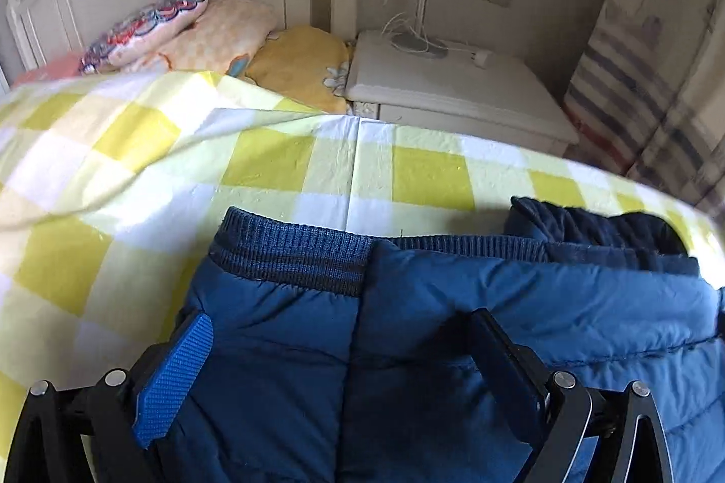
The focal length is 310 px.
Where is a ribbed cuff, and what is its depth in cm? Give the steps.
Pixel: (293, 248)
Edge pixels: (214, 238), (365, 270)
Span in the image = √((365 - 214)² + (270 - 238)²) = 154 px
Real span ≈ 6.6 cm
Depth = focal length · real span / span in the image = 310 · 6.6 / 154 = 13.3 cm
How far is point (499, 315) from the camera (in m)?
0.11
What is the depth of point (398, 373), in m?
0.11
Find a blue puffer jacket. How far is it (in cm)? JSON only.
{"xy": [435, 374], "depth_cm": 10.6}
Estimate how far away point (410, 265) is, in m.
0.12
